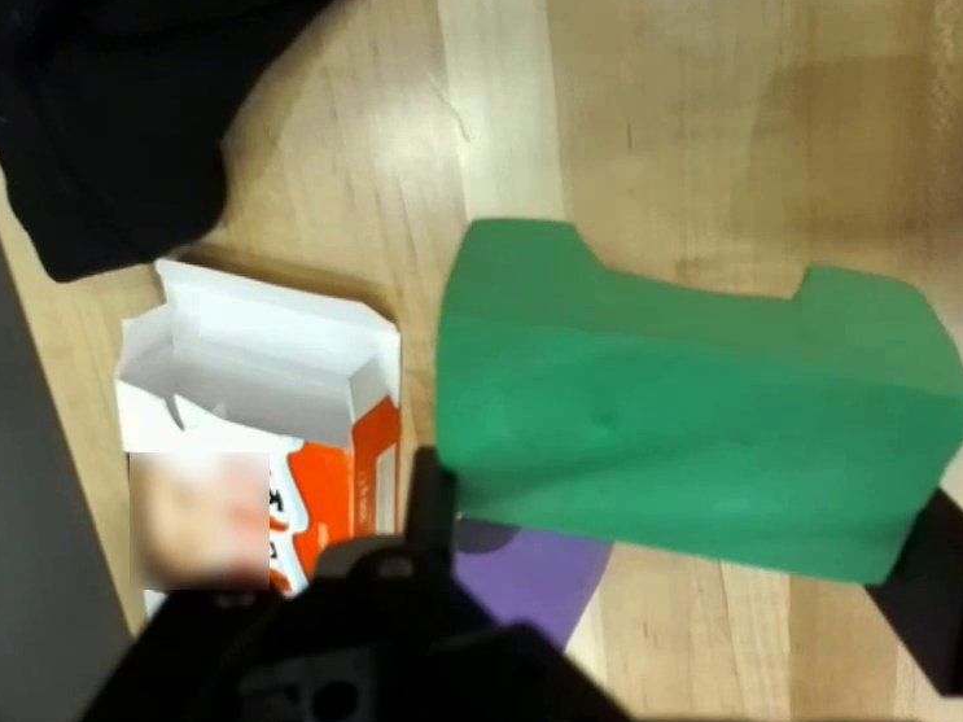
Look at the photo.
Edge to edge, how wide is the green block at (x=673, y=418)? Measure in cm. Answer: 4.0
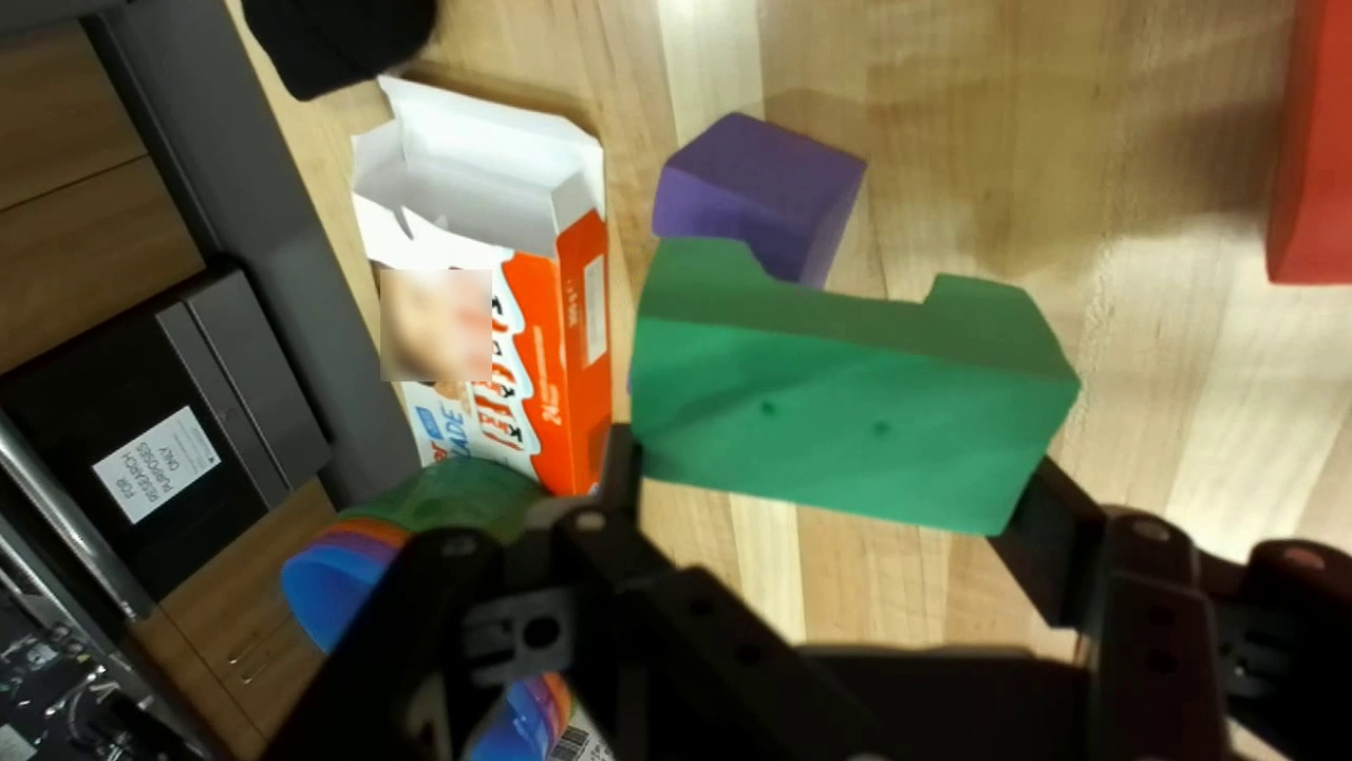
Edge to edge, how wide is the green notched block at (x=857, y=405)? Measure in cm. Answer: 4.0
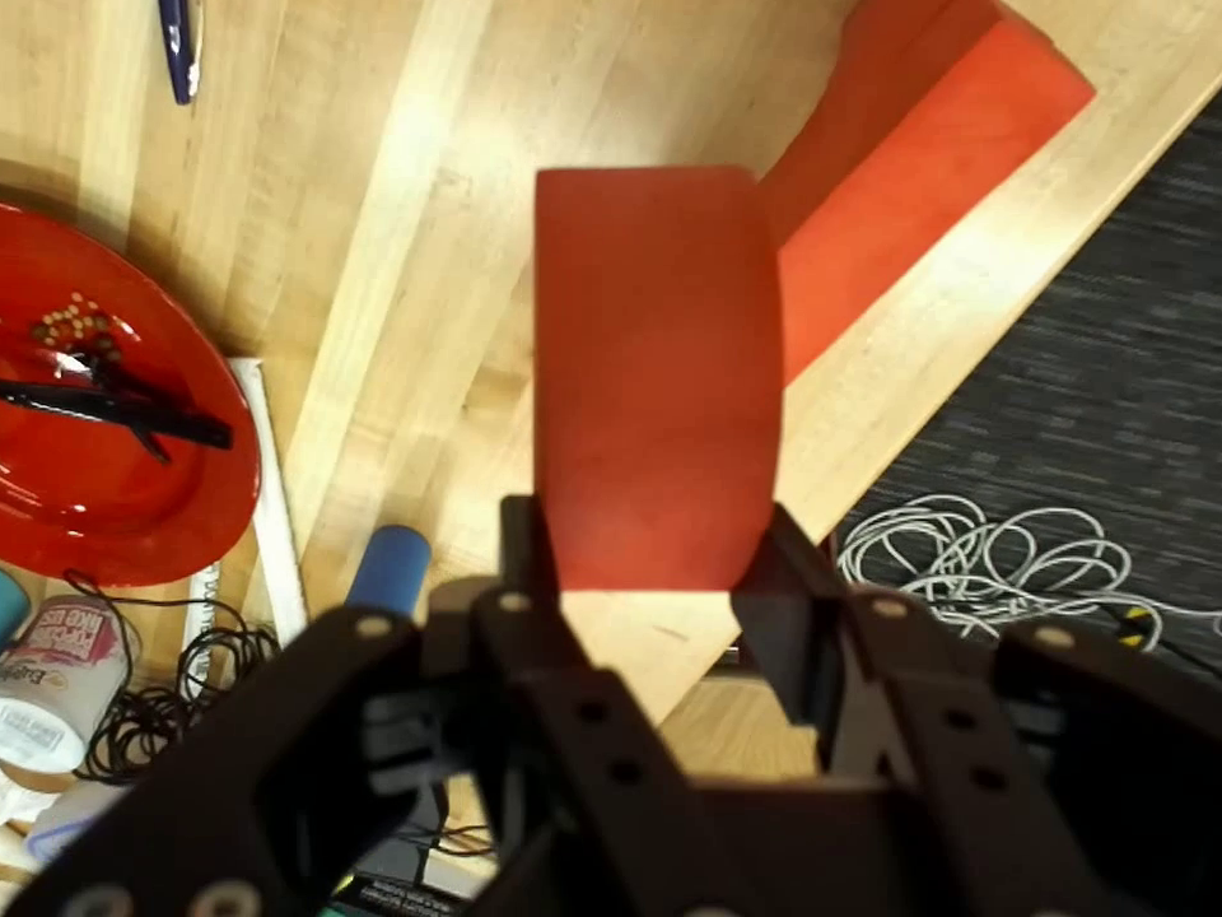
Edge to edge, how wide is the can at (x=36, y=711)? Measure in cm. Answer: 7.3
